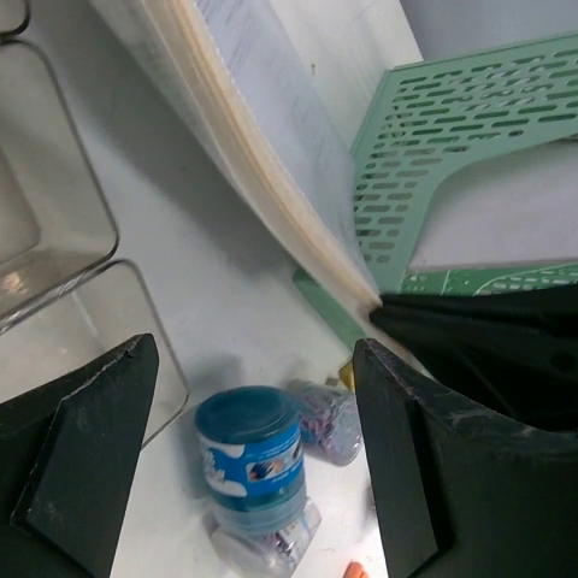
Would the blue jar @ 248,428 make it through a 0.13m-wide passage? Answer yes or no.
Yes.
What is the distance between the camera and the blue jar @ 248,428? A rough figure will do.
Approximately 27cm.
